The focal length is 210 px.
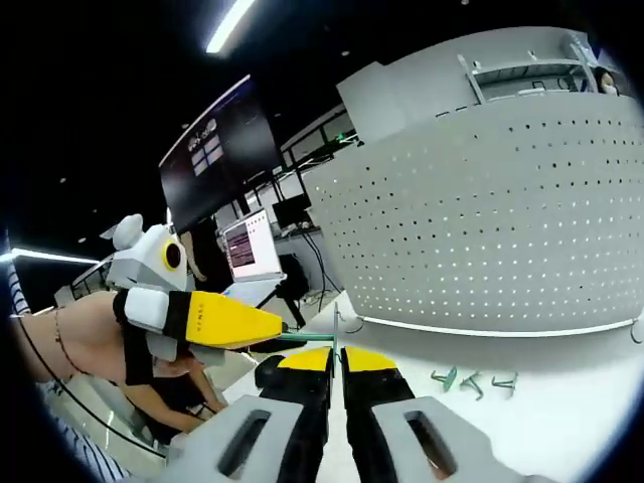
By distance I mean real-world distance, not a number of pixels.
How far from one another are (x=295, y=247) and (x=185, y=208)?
2.04m

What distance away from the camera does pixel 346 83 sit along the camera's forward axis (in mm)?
2459

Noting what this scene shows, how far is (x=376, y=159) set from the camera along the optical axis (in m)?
0.31

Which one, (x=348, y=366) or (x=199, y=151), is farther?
(x=199, y=151)

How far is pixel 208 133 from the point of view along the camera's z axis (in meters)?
0.55

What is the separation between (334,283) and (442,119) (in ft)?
8.50

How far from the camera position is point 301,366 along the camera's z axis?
0.256ft

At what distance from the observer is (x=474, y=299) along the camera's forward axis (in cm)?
29.4

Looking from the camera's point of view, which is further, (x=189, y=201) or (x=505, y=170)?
(x=189, y=201)

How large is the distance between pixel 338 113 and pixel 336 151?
786mm

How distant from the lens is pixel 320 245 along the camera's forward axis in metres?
2.56

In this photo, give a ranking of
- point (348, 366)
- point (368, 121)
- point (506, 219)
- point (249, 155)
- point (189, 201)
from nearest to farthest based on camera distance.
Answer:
point (348, 366), point (506, 219), point (249, 155), point (189, 201), point (368, 121)

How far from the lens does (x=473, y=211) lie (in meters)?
0.25

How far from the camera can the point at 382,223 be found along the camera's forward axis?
0.36m

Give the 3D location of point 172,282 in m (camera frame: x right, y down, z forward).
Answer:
(-0.145, 0.031, 0.148)

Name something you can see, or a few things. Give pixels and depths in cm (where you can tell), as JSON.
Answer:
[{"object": "green bent-wire metal hook", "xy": [314, 337]}, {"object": "white perforated metal pegboard panel", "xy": [503, 221], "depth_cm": 22.1}, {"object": "white round desk", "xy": [564, 413]}]

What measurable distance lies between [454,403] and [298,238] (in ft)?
8.34

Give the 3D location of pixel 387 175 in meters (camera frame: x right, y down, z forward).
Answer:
(0.083, -0.112, 0.313)
